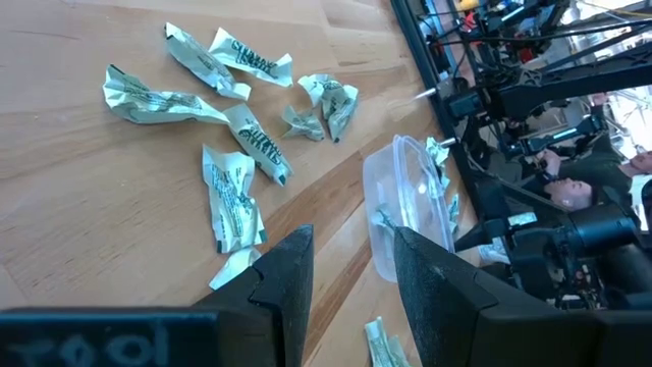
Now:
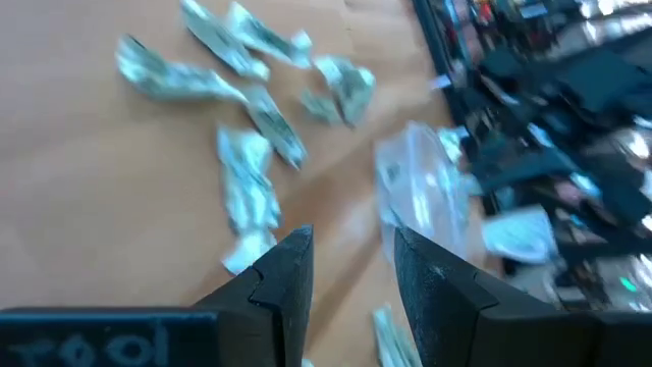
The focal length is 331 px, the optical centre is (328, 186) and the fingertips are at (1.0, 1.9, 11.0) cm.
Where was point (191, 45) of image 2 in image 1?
[173, 69]
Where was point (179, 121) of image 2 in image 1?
[162, 144]
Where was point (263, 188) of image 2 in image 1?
[247, 206]
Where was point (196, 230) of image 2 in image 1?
[180, 252]
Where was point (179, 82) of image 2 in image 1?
[160, 105]
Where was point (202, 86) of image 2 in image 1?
[183, 108]
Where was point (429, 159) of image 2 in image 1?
[416, 168]
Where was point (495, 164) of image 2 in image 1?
[484, 170]
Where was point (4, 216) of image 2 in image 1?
out of view
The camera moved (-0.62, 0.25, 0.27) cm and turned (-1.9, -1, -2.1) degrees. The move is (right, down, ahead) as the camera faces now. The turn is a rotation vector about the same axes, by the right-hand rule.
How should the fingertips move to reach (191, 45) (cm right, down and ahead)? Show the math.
Match in image 1: (173, 69)
Lens distortion: small
Without the rotation = (173, 69) rotated by (1.9, 1, 2.1) degrees = (183, 52)
Disparity in x = 183 - 191 = -8 px, too small to triangulate
Depth ≈ 17.9 cm
Right of the camera = (x - centre x) × depth / focal length = (191 - 328) × 17.9 / 331 = -7.4 cm
Down from the camera = (y - centre y) × depth / focal length = (45 - 186) × 17.9 / 331 = -7.6 cm
From the fingertips = (right, down, depth) - fingertips = (-7.4, -7.6, 17.9) - (1.0, 1.9, 11.0) = (-8.4, -9.5, 6.9) cm
Between the fingers? no
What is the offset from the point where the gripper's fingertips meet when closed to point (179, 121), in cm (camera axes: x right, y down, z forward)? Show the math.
Match in image 1: (162, 144)
Lens distortion: small
Without the rotation = (162, 144) rotated by (1.9, 1, 2.1) degrees = (170, 127)
Disparity in x = 170 - 179 = -9 px, too small to triangulate
Depth ≈ 16.2 cm
Right of the camera = (x - centre x) × depth / focal length = (179 - 328) × 16.2 / 331 = -7.3 cm
Down from the camera = (y - centre y) × depth / focal length = (121 - 186) × 16.2 / 331 = -3.2 cm
From the fingertips = (right, down, depth) - fingertips = (-7.3, -3.2, 16.2) - (1.0, 1.9, 11.0) = (-8.3, -5.1, 5.2) cm
Between the fingers? no
